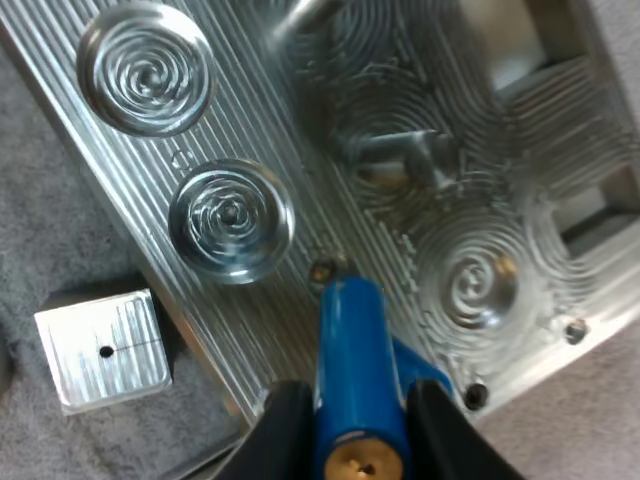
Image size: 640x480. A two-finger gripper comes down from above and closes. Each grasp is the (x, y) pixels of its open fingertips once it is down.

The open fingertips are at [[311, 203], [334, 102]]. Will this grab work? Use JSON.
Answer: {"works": false, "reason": "slips"}

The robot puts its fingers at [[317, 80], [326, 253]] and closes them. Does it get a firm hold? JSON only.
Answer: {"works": false, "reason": "slips"}

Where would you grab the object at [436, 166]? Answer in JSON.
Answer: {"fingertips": [[383, 235], [405, 89]]}

